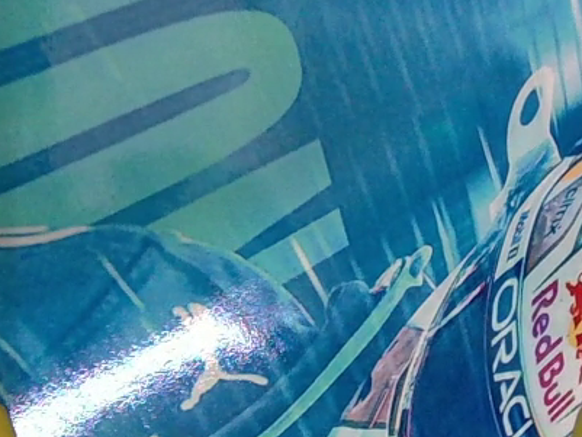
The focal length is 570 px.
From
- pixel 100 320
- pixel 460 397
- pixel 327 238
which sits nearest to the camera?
pixel 100 320

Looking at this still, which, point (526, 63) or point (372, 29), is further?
point (526, 63)

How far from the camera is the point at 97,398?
0.323ft

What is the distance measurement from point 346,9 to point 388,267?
55 millimetres

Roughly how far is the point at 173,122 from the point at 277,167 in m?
0.022

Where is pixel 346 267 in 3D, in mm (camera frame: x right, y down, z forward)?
(11, 10, 119)

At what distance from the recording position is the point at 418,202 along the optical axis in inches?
4.91

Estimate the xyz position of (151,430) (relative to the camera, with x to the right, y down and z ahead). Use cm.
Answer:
(-2.6, 4.0, 10.5)

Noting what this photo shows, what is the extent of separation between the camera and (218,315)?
107 millimetres

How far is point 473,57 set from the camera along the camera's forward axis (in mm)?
121

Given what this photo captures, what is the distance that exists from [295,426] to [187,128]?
69mm

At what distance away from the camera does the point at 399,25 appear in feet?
0.359

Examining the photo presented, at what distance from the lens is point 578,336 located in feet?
0.568

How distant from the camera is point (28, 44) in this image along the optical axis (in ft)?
0.258

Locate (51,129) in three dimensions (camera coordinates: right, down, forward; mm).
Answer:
(-35, -13, 83)

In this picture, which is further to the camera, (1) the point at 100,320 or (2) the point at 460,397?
(2) the point at 460,397

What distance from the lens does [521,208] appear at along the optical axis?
14.3 cm

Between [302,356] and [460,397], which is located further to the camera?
[460,397]

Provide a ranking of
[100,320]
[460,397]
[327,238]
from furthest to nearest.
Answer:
[460,397]
[327,238]
[100,320]

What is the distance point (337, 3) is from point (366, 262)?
0.052 metres

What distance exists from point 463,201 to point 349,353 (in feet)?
0.143

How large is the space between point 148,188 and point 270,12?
0.117 ft

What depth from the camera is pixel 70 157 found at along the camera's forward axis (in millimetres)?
86
